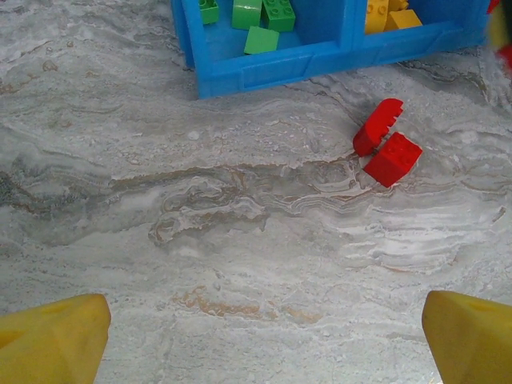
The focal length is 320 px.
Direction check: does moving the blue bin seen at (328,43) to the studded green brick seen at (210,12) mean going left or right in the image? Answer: left
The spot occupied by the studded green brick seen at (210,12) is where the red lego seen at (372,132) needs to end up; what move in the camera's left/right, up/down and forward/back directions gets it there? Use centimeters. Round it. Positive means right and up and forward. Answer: [-16, 14, 4]
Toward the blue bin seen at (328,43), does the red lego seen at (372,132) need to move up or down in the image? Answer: up
